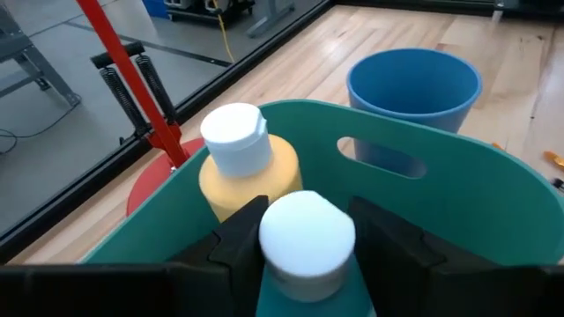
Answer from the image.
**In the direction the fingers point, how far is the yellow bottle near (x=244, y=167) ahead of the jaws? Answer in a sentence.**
Looking down the gripper's axis, the fingertips are behind the yellow bottle near (x=244, y=167) by 1.6 centimeters.

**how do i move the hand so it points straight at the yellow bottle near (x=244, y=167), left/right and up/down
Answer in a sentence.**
Getting the TCP in line with the yellow bottle near (x=244, y=167) takes 2.7 centimeters left and 1.1 centimeters up.

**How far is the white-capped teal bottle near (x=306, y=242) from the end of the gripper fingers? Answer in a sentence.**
Right now, the white-capped teal bottle near (x=306, y=242) is 2.9 centimeters from the gripper tips.

